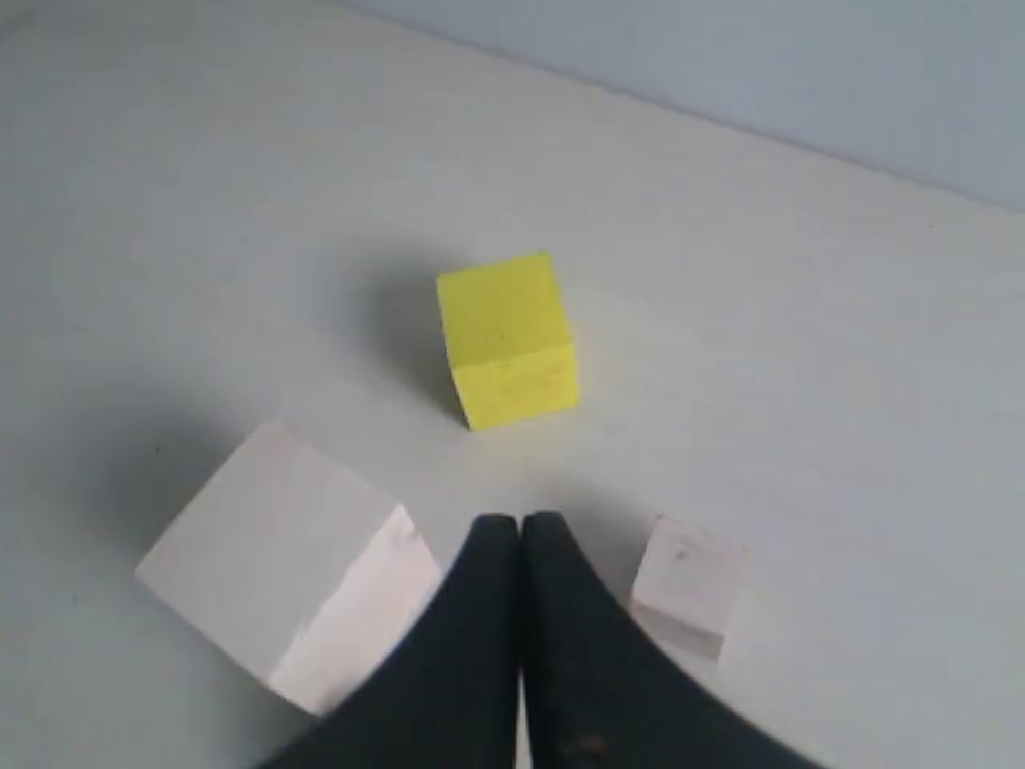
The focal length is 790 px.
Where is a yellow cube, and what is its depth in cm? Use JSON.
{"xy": [508, 337], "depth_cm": 37.9}
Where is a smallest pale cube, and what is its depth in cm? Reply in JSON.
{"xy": [689, 585], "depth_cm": 33.3}
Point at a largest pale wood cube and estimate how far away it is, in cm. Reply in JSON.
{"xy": [281, 553], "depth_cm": 31.5}
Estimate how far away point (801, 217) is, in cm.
48.7
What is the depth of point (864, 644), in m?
0.347
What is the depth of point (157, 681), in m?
0.377
